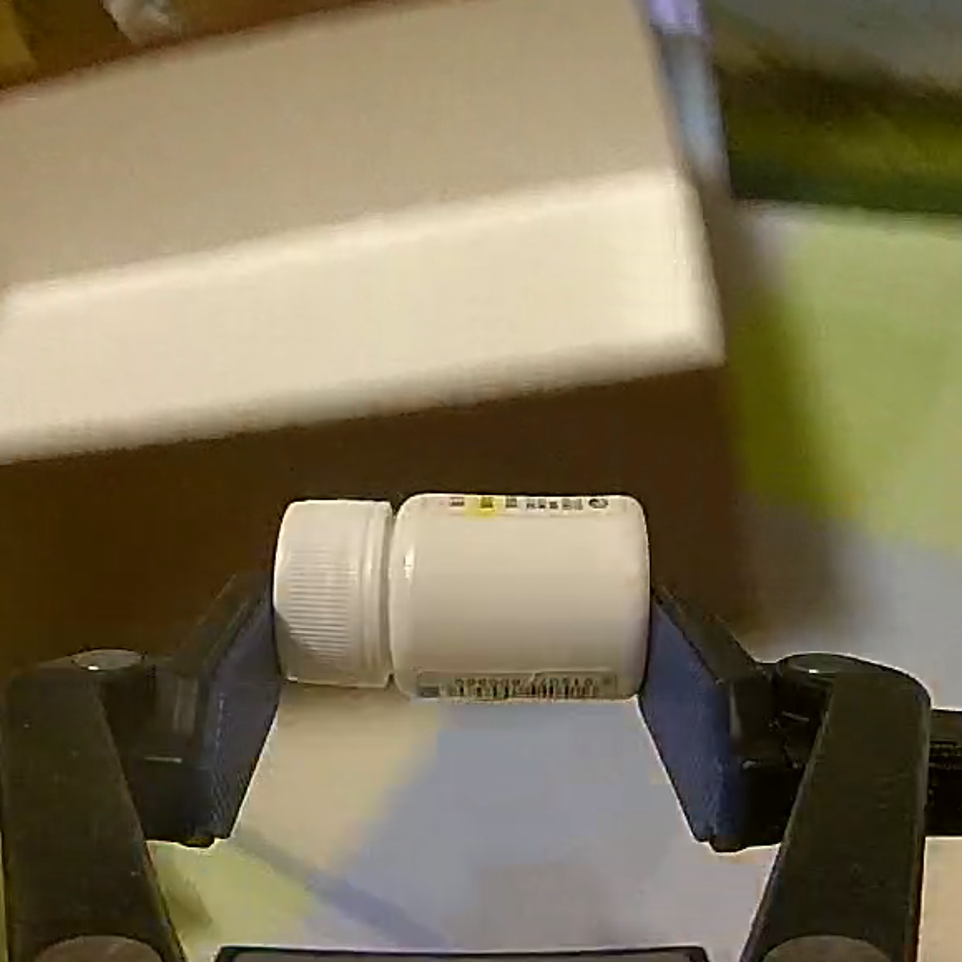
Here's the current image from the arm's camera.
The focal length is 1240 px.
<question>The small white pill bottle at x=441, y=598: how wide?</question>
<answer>2.3 centimeters</answer>
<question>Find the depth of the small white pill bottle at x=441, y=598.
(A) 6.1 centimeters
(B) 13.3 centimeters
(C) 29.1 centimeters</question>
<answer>B</answer>
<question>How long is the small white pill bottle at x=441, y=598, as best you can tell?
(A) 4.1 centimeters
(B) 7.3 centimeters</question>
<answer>A</answer>
